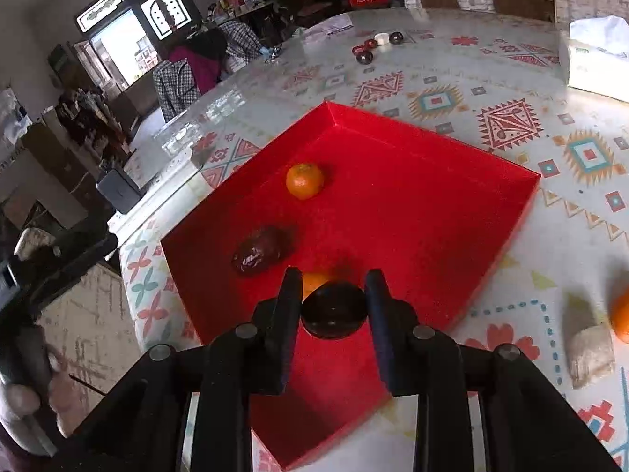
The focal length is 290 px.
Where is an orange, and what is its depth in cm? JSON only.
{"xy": [305, 180], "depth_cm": 24.3}
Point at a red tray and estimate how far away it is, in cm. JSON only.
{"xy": [419, 205], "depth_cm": 21.5}
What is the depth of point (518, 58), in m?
0.317
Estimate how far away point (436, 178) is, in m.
0.225
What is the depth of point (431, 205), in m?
0.211
